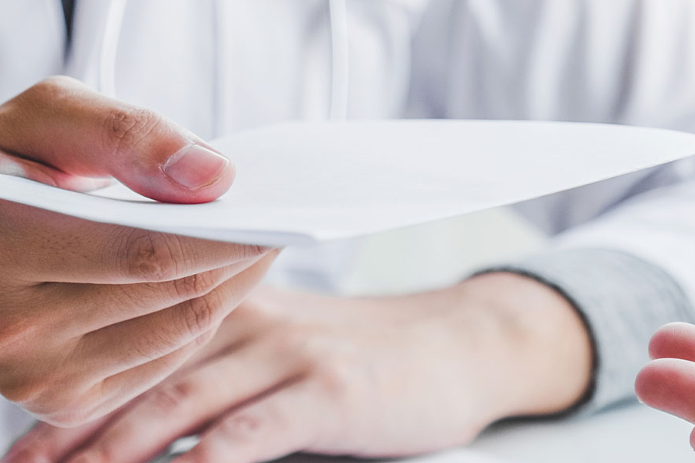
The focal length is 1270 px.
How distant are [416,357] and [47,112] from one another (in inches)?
12.9

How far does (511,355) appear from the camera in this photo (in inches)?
30.9

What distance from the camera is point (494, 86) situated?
3.69 feet

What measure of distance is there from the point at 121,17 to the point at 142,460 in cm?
35

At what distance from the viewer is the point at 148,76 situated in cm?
93

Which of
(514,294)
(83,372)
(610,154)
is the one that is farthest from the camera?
(514,294)

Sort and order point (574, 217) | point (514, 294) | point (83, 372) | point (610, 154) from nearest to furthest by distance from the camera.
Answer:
point (610, 154) < point (83, 372) < point (514, 294) < point (574, 217)

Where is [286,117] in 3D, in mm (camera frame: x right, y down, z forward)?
(-47, -89, 1001)

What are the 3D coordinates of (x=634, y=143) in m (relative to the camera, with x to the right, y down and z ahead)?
(0.11, -0.03, 0.47)

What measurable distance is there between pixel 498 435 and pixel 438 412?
0.26 feet

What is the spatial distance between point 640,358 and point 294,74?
0.35 m

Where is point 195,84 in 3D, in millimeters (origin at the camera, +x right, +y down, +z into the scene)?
(-113, -108, 951)

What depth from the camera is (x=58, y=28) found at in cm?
87

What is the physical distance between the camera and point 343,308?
822mm

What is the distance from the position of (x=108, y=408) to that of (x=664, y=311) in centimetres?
41

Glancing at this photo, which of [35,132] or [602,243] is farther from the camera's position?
[602,243]

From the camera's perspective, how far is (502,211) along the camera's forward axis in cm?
197

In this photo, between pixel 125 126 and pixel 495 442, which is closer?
pixel 125 126

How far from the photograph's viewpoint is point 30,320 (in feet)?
1.65

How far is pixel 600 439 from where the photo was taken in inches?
31.3

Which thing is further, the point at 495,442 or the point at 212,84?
the point at 212,84

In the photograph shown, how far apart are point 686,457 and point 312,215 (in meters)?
0.43

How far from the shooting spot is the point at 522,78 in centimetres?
110
